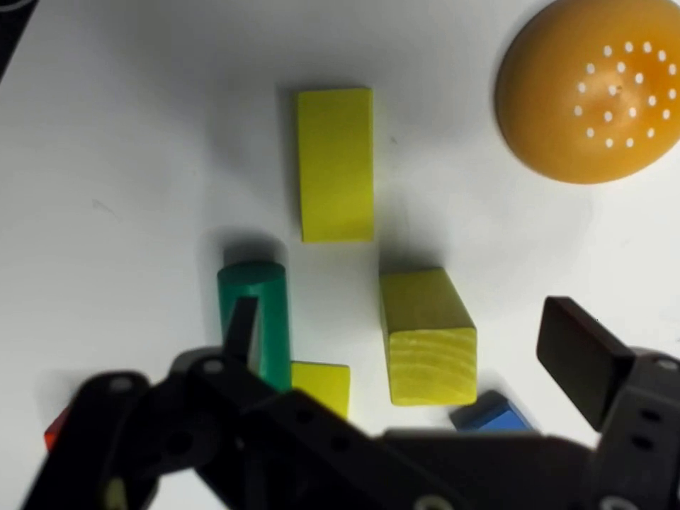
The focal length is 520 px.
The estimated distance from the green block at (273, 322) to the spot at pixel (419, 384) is 61 mm.
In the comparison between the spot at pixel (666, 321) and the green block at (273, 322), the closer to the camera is the green block at (273, 322).
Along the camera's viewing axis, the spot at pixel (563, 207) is 219 mm out.
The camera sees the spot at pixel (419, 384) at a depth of 172 mm.
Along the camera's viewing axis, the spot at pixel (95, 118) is 204 mm out.
